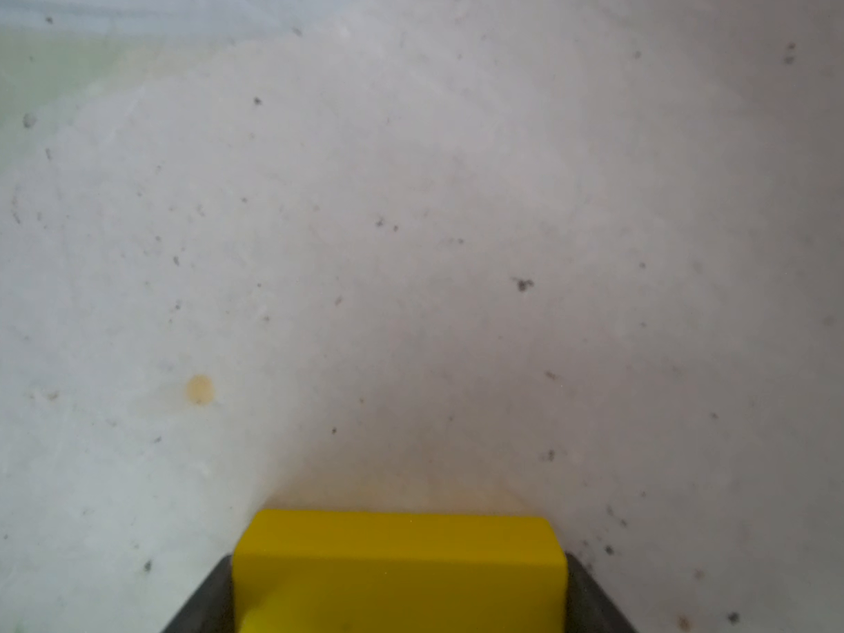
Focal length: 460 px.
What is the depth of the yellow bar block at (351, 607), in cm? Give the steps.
Real size ≈ 5.8 cm
Endpoints: (234, 607), (564, 607)
Size in pixels = 564 − 234 = 330 px
Distance from the camera = focal length × real size ÷ size in pixels = 460 × 5.8 ÷ 330 = 8.1 cm
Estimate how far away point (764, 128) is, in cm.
8.9
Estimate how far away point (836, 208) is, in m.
0.089
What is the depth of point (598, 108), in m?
0.089
